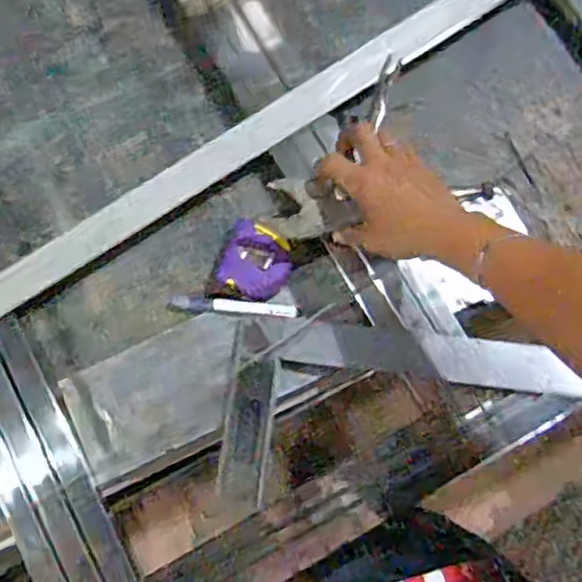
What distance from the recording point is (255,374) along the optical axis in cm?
65.8

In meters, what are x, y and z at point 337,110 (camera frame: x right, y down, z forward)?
(0.048, -0.186, 0.674)

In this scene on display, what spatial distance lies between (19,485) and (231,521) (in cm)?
20.0

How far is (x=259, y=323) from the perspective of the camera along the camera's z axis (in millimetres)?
662

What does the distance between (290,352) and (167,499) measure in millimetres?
182

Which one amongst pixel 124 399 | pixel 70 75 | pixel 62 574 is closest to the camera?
pixel 62 574

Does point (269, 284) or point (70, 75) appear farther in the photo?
point (70, 75)

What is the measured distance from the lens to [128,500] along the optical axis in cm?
62.7

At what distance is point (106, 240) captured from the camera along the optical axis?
68.1 centimetres

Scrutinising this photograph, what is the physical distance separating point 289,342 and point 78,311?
0.219 meters

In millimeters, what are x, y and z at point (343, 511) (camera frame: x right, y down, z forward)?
(48, 205, 632)

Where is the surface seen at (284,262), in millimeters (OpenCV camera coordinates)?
(-8, -30, 662)

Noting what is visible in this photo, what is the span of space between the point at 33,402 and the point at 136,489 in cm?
13.0

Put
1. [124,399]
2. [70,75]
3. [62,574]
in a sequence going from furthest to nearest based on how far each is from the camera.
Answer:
[70,75] → [124,399] → [62,574]

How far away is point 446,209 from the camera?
0.576 m

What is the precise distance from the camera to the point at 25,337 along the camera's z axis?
649 millimetres

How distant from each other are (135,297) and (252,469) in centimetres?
20.8

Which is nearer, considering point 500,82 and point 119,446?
point 119,446

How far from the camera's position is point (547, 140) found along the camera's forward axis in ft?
2.458

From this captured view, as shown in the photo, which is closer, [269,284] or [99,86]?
[269,284]

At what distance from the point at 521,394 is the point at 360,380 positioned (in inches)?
5.95

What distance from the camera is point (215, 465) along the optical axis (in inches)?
25.11

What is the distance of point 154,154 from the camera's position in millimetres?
713
